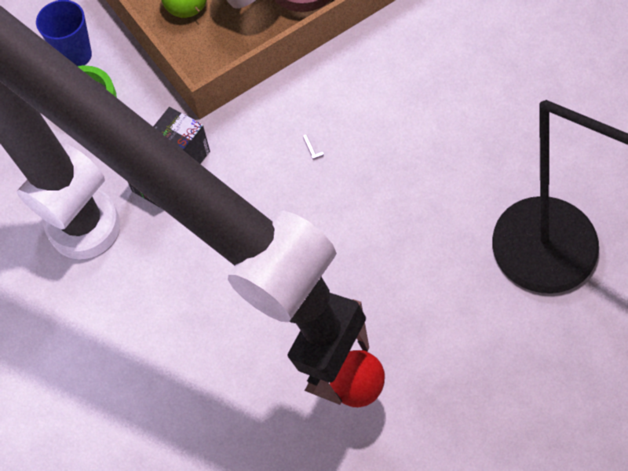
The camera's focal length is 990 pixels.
Of the surface at column 561, row 46 and the surface at column 73, row 184, which lies nearer to the camera? Answer in a sentence.
It's the surface at column 73, row 184.
The cup at column 63, row 24 is less than 100 centimeters from camera, true? Yes or no?
no
quick q: the surface at column 96, row 392 under 100 centimeters from the cam? Yes or no?
no
